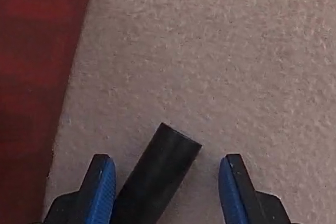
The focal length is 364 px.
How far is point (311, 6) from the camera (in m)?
0.133
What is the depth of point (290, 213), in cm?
11.9
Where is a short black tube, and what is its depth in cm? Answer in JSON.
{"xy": [152, 206], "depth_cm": 11.7}
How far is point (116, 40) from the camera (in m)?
0.145
